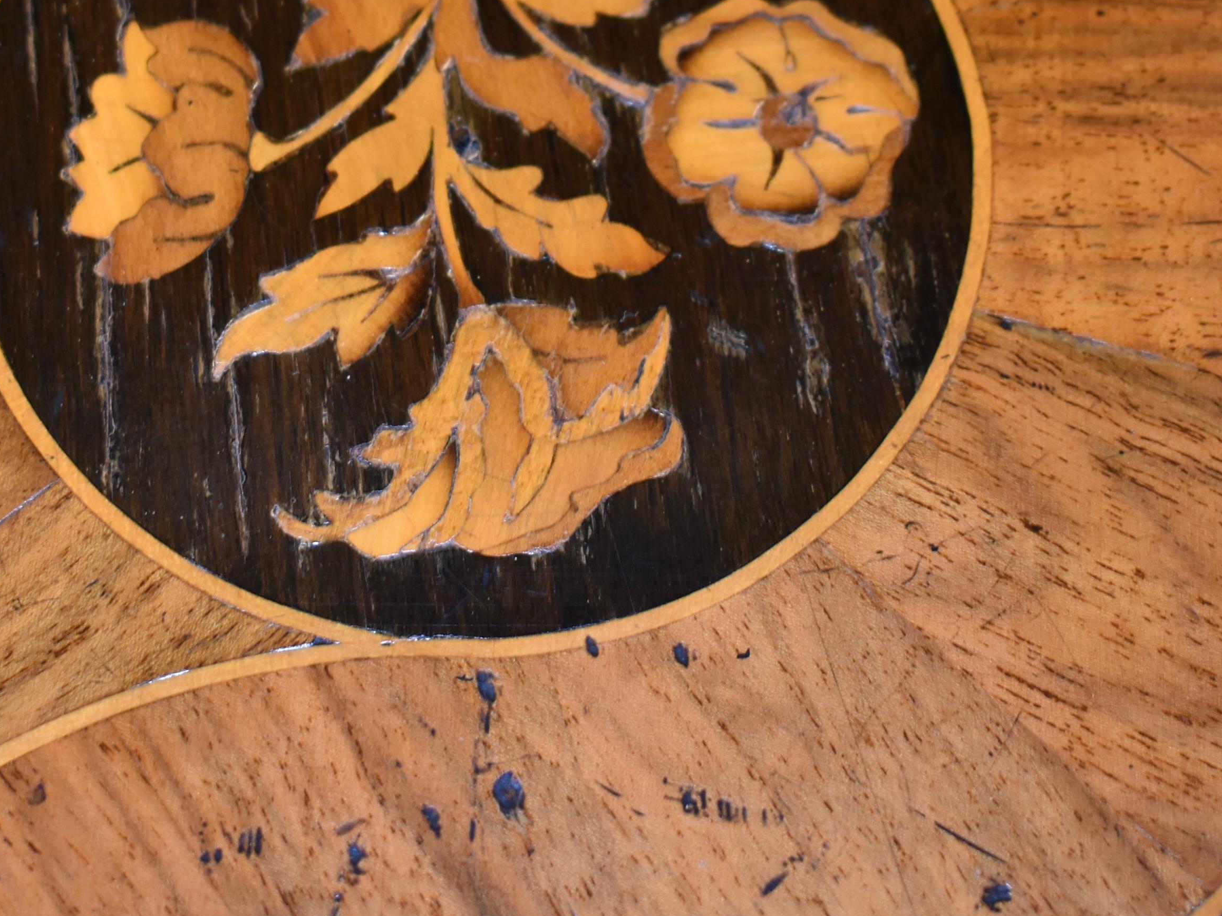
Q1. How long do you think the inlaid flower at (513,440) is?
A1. 5.8 centimeters

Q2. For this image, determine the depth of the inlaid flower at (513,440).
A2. 30.7 centimeters

